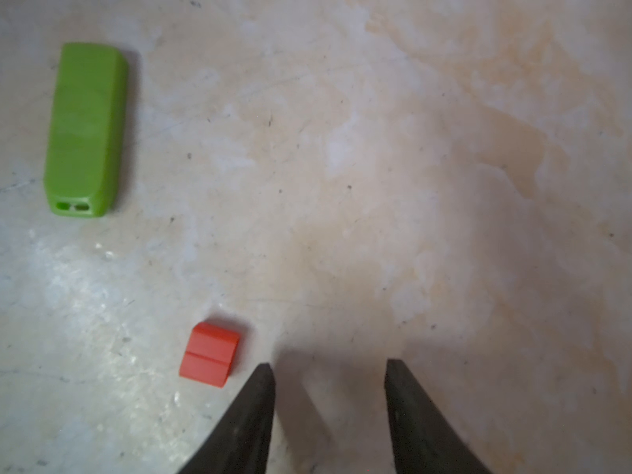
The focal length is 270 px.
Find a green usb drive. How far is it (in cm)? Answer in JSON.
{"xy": [81, 178], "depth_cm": 9.1}
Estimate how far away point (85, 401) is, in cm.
9.5
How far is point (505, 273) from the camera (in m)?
0.115
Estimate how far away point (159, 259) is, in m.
0.101
